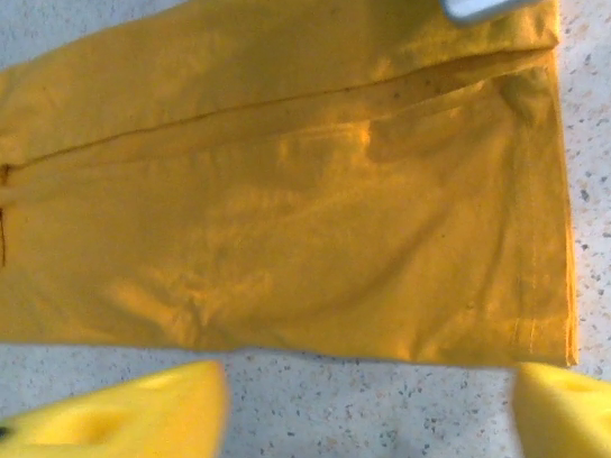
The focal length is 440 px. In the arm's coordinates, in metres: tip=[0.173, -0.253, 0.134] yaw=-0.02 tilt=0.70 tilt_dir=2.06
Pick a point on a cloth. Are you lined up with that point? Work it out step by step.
Cloth: pixel (288, 159)
Spot straight below the gripper: (465, 328)
Offset right in the picture ~ -0.095 m
Offset up in the picture ~ 0.089 m
Picture right, in the arm's axes = (cos(yaw), sin(yaw)) = (cos(-0.02), sin(-0.02)) = (1.000, -0.020)
Picture up, in the arm's axes = (-sin(yaw), cos(yaw)) = (0.020, 1.000)
Move = offset right * picture right + offset up * picture up = -0.095 * (1.000, -0.020) + 0.089 * (0.020, 1.000) = (-0.093, 0.091) m
New position = tip + move = (0.173, -0.253) + (-0.093, 0.091) = (0.080, -0.162) m
Length of the move = sqrt((-0.093)**2 + 0.091**2) = 0.130 m
Lined up (within 0.02 m)? 0.130 >= 0.02, so no
